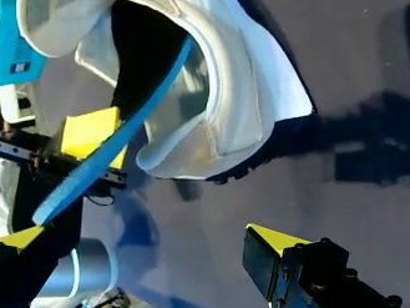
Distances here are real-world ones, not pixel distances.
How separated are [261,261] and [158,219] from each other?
0.294 m

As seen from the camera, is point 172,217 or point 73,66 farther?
point 73,66

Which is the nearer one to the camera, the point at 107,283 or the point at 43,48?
the point at 43,48

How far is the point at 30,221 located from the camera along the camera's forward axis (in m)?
0.181

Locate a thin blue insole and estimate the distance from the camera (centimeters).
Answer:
(131,120), 12.9 centimeters

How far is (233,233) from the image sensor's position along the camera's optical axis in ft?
0.915

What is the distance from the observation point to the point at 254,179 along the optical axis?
0.241 m

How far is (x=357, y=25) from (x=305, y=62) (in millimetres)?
50

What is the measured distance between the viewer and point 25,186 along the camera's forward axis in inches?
7.12

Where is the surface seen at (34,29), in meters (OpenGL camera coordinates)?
(-0.103, 0.077, -0.123)

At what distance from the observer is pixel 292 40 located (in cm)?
17.8

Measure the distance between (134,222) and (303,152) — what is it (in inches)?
13.09

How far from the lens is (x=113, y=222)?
0.505 metres

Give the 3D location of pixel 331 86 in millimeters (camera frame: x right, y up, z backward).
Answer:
(94, 45, -170)

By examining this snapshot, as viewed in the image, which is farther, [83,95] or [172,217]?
[83,95]

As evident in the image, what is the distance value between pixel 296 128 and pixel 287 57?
55 millimetres

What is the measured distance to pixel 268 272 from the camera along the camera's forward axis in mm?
96

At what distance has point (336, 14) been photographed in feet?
0.484
